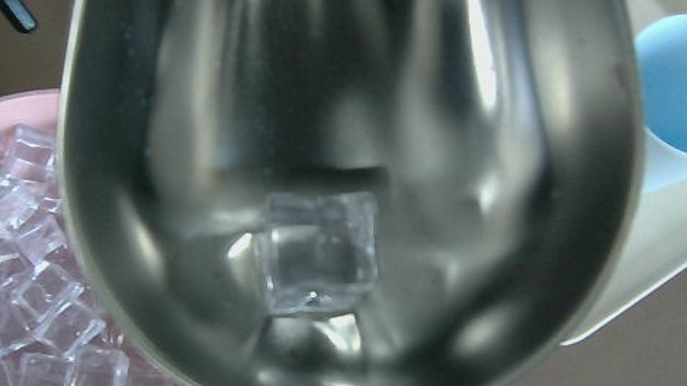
Input: Can I get the width of the ice at <315, 250>?
Output: About 0.023 metres across.
Input: Distance from the ice at <315, 250> to the scoop at <439, 71>?
Output: I'd say 0.047 metres.
